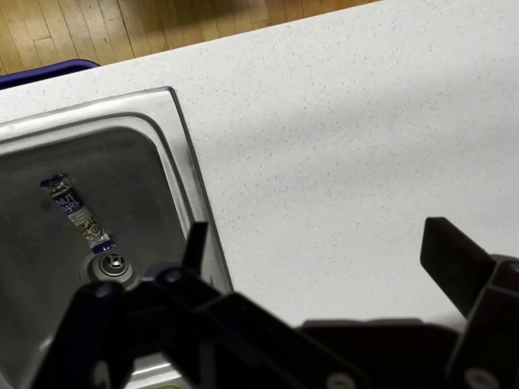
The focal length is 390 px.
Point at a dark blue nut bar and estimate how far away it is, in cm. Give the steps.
Pixel: (59, 187)
Edges: (50, 178), (107, 249)
Size in pixels = √((107 - 50)² + (249 - 178)²) = 91 px
Physical size ≈ 16.0 cm
Depth = focal length × physical size / size in pixels = 390 × 16.0 / 91 = 68.6 cm
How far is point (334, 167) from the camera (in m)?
0.59
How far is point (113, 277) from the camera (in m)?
0.78
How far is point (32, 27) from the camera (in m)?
1.25
